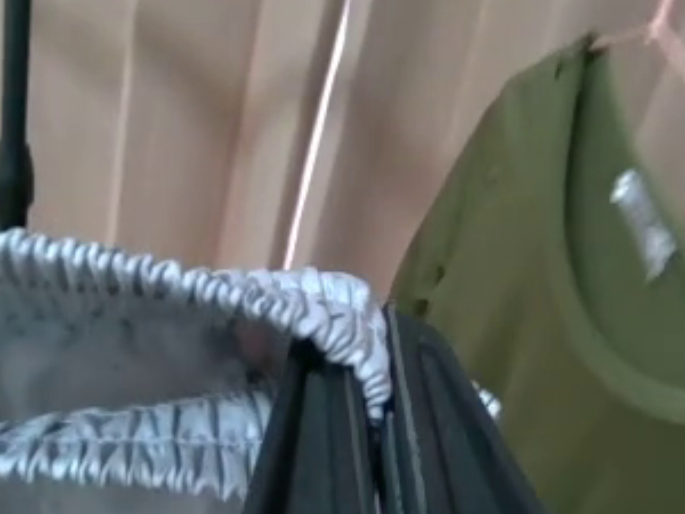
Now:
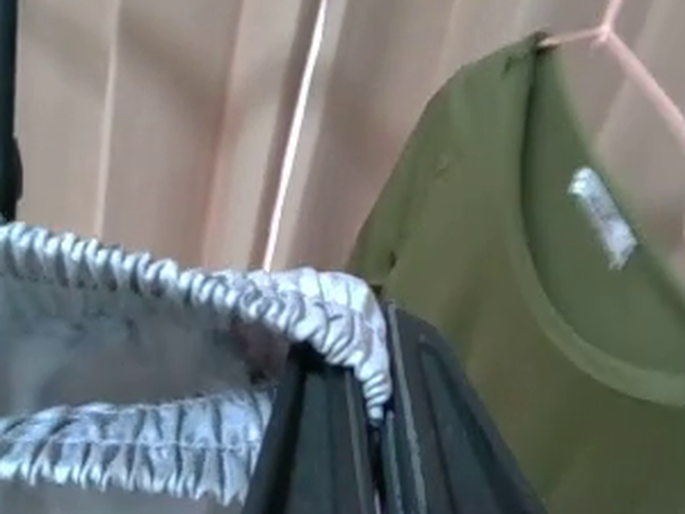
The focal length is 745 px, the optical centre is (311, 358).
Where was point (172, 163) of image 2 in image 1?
[187, 172]
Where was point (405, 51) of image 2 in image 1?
[430, 56]
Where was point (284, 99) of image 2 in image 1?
[304, 105]
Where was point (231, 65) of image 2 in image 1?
[249, 69]
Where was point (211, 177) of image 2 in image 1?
[227, 186]
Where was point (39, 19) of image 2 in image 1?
[54, 24]
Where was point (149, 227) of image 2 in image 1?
[163, 235]
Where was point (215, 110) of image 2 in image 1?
[233, 118]
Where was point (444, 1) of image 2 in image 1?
[471, 4]
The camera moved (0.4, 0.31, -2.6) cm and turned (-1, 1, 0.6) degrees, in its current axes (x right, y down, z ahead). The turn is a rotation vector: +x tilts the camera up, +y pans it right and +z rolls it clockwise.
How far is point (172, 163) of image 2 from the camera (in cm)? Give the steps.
In image 1: (187, 172)
Lens distortion: small
Without the rotation = (187, 172) rotated by (1, -1, -0.6) degrees = (171, 159)
Shift in y = 159 − 163 = -4 px, too small to triangulate
Estimated depth ≈ 73.4 cm
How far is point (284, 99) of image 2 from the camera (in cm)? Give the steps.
In image 1: (304, 105)
Lens distortion: small
Without the rotation = (304, 105) rotated by (1, -1, -0.6) degrees = (288, 90)
Shift in y = 90 − 99 = -9 px, too small to triangulate
Estimated depth ≈ 67.4 cm
